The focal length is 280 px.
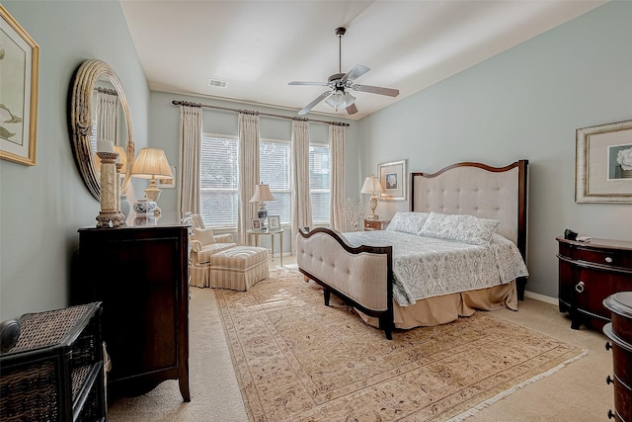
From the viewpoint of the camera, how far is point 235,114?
5438 mm

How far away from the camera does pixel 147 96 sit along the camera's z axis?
4.59 m

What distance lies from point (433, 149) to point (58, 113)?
15.3 ft

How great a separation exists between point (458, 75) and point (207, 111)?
4.29m

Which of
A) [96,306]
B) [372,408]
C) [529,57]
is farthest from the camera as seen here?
[529,57]

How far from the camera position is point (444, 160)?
4.51 m

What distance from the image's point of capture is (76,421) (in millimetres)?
955

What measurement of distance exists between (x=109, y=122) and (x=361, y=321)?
2747mm

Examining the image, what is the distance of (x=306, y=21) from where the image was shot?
295cm

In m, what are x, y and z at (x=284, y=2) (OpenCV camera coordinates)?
(-0.29, -1.97, 2.66)

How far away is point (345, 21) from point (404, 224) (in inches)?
110

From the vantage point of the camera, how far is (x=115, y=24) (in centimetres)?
251

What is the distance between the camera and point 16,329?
815 mm

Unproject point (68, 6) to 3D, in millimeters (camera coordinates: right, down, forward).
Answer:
(-1357, -1121, 1540)

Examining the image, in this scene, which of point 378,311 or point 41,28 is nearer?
point 41,28

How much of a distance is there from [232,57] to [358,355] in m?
3.79

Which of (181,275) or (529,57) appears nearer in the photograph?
(181,275)

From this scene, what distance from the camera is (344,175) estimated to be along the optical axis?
6.43 m

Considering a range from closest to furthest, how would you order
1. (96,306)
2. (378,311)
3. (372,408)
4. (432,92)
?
(96,306), (372,408), (378,311), (432,92)

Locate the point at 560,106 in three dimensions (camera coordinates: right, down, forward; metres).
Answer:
(2.72, -1.16, 3.12)

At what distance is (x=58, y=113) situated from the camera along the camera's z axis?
4.74ft

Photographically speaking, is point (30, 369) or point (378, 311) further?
point (378, 311)

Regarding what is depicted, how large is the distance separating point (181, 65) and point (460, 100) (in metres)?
4.11
